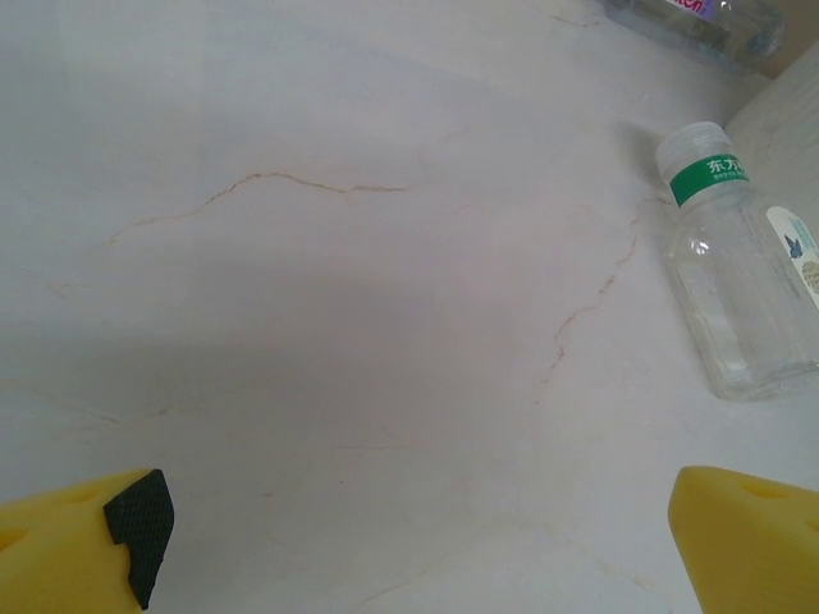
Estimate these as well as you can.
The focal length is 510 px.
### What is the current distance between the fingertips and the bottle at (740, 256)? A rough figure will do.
0.25m

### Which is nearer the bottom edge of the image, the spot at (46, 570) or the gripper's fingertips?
the spot at (46, 570)

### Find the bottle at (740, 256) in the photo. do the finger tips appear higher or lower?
lower

